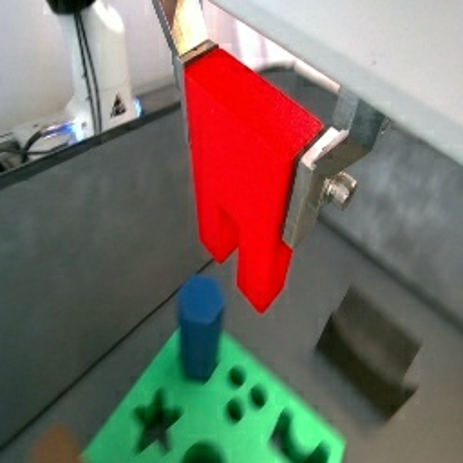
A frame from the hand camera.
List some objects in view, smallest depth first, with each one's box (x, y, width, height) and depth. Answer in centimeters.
1. green board with holes: [85, 333, 260, 130]; 33.8 cm
2. brown object: [317, 288, 103, 130]; 45.5 cm

